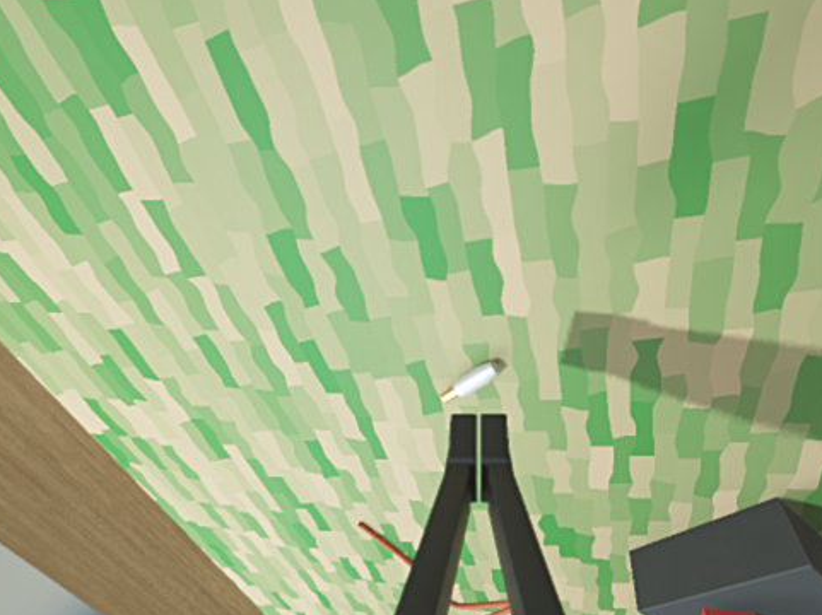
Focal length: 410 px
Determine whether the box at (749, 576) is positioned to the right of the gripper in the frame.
Yes
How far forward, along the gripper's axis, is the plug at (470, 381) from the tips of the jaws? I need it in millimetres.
About 49 mm
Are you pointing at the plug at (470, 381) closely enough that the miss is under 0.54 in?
No
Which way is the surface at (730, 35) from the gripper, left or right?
Right
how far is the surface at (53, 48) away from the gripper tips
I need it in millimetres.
About 200 mm
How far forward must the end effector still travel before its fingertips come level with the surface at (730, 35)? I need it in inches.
About 2.5 in
